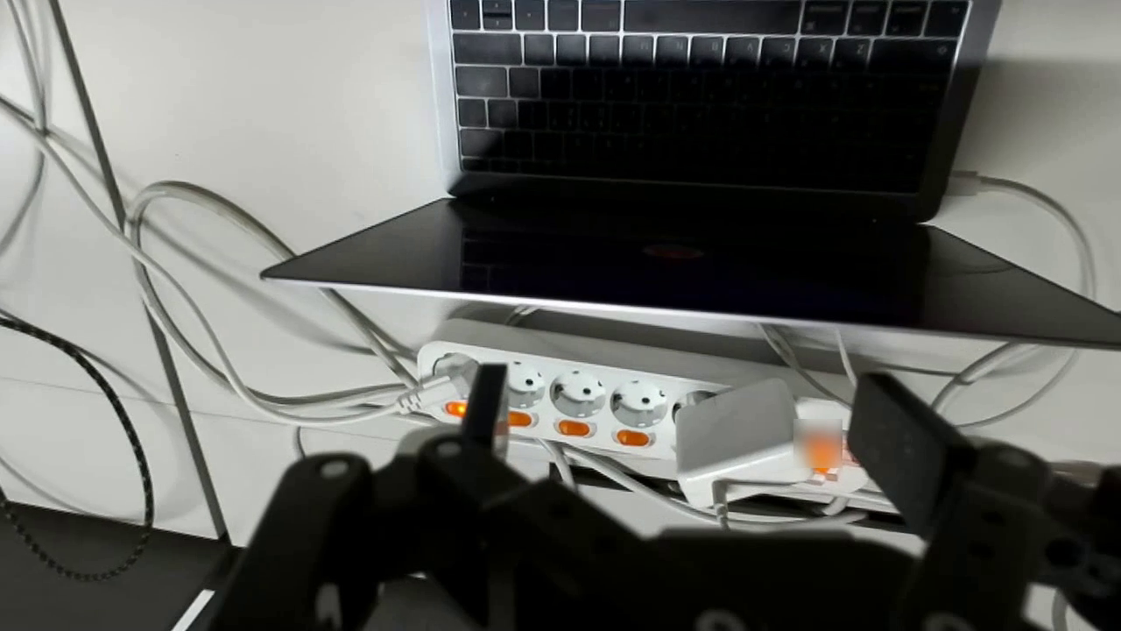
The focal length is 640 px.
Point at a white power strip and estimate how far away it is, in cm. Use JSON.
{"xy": [605, 386], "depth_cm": 44.4}
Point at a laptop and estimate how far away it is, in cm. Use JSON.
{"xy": [698, 145], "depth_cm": 38.1}
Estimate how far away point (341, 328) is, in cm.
50.1
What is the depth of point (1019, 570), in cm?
8.2
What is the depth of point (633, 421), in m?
0.448
